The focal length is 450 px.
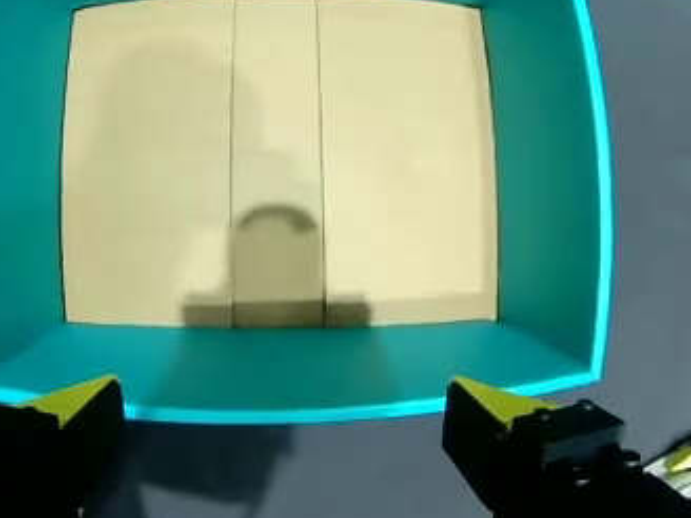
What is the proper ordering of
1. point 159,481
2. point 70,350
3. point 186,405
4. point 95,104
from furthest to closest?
1. point 159,481
2. point 95,104
3. point 70,350
4. point 186,405

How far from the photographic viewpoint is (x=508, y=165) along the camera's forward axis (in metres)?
0.329

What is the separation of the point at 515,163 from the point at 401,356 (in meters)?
0.170

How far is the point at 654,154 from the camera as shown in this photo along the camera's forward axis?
37.7 centimetres

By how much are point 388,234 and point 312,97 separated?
0.393 feet

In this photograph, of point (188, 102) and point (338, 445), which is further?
point (338, 445)

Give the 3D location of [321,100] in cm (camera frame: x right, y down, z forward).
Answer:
(-1.7, -12.1, 32.4)

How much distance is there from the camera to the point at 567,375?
228 mm

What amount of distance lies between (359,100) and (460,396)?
274 mm

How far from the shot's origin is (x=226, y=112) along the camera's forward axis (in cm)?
31.5

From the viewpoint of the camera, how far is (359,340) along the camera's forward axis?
12.24 inches

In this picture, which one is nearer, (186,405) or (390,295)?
(186,405)

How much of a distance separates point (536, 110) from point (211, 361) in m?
0.272

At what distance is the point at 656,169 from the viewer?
0.379 metres

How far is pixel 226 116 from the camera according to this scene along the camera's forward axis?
12.43 inches

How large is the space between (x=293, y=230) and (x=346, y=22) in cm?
17.2

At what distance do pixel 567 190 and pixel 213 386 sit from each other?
9.36 inches

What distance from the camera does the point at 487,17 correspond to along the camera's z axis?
326 millimetres

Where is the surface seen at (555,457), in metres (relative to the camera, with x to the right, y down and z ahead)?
(0.038, 0.036, 0.067)

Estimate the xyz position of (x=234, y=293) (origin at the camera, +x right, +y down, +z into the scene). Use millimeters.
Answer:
(-83, 27, 329)

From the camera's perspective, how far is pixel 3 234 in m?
0.224

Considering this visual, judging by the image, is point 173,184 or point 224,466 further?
point 224,466

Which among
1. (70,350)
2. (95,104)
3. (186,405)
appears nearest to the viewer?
(186,405)
